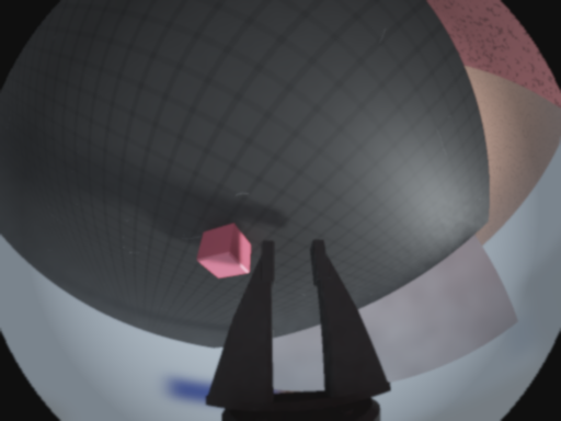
spatial distance pixel (427,160) to the cube @ (225,251) (mm):
138
pixel (427,160) depth (mm):
92
the cube @ (225,251) camera range (mm):
103
